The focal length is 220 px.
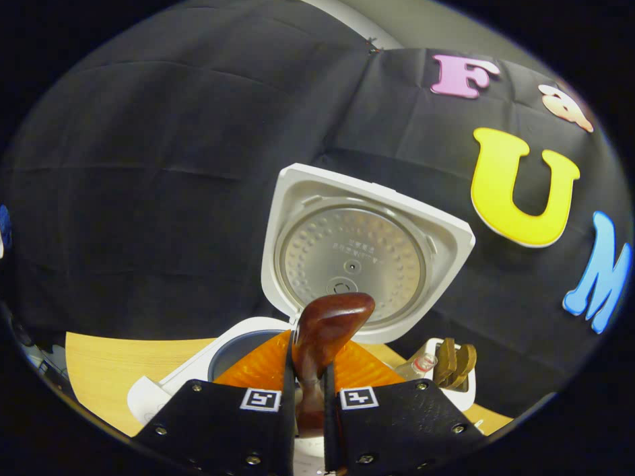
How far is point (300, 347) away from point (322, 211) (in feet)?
0.53

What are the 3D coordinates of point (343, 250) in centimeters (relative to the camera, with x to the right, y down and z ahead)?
(2.9, 1.5, 24.0)

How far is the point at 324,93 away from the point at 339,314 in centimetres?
94.6

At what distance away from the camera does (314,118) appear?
2.515 ft

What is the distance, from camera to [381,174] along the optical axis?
63.7 cm

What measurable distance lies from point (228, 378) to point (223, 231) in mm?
843

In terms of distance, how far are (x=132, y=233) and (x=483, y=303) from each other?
1.15 meters

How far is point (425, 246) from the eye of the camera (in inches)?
8.04

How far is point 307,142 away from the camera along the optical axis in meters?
0.82

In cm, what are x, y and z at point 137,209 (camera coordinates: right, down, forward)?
(-64.6, -12.3, 57.0)

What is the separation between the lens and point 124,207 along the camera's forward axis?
1.757 feet

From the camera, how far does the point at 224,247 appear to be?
2.871 ft

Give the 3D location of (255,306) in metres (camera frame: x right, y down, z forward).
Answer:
(-0.309, 0.388, 1.009)

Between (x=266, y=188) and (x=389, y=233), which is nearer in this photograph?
(x=389, y=233)

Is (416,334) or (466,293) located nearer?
(466,293)

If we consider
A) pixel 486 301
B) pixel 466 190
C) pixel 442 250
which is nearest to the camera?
pixel 442 250

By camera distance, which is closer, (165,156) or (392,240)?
(392,240)

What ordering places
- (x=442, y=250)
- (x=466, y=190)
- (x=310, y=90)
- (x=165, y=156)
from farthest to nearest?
(x=310, y=90) → (x=165, y=156) → (x=466, y=190) → (x=442, y=250)

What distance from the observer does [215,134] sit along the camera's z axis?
0.62m

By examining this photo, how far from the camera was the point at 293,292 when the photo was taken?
281 mm

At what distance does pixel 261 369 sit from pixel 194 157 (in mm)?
781

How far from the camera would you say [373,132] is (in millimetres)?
660

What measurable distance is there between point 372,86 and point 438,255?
2.829ft
